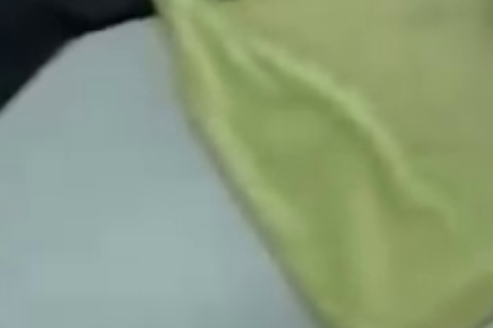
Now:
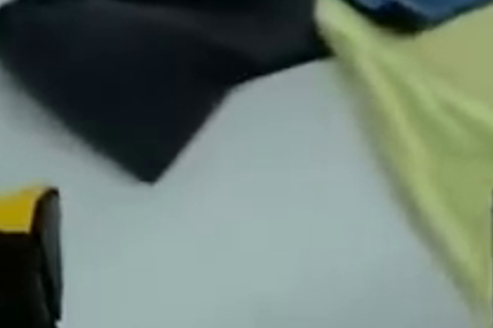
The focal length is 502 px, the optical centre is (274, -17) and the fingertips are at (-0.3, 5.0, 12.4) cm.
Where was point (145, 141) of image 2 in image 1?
out of view
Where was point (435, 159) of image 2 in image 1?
[237, 104]
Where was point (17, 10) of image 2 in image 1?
out of view
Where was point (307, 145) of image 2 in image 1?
[125, 88]
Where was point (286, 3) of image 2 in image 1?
out of view
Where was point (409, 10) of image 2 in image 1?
out of view
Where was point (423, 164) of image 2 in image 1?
[224, 108]
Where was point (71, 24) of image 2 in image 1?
out of view
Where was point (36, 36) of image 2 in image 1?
out of view
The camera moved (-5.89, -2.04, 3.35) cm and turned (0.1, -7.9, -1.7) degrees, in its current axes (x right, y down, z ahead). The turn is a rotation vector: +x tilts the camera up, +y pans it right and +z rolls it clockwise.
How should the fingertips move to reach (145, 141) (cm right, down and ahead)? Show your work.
Match in image 1: out of view, so can't triangulate
Depth by eye: about 21.5 cm
Right of the camera: about -5.8 cm
Down from the camera: about 7.2 cm
From the fingertips = (right, down, depth) - fingertips = (-5.8, 7.2, 21.5) - (-0.3, 5.0, 12.4) = (-5.5, 2.2, 9.1) cm
Would the fingertips close on that exact spot? no
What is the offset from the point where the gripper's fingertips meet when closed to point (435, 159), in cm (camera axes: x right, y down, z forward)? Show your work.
Match in image 1: (237, 104)
Lens distortion: too large to triangulate
Depth by eye: about 20.7 cm
Right of the camera: about 7.2 cm
Down from the camera: about 7.9 cm
From the fingertips = (right, down, depth) - fingertips = (7.2, 7.9, 20.7) - (-0.3, 5.0, 12.4) = (7.5, 2.9, 8.3) cm
Would the fingertips close on that exact spot? no
